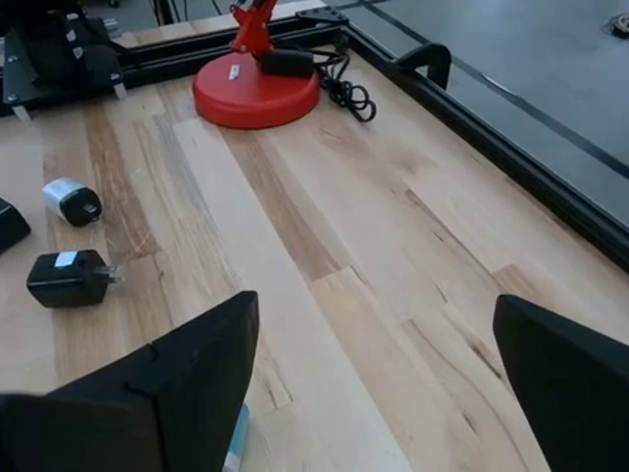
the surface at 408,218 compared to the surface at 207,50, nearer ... The surface at 408,218.
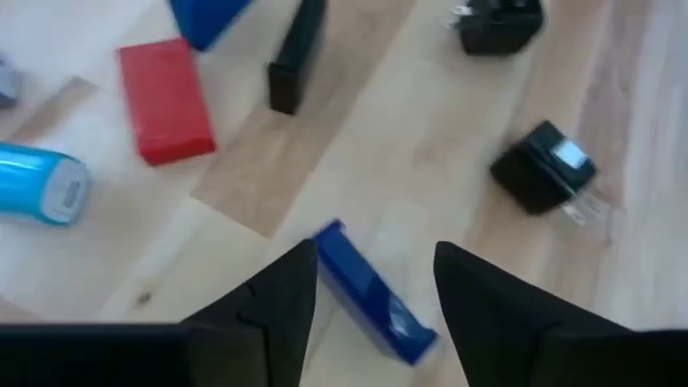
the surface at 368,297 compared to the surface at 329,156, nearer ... The surface at 368,297.
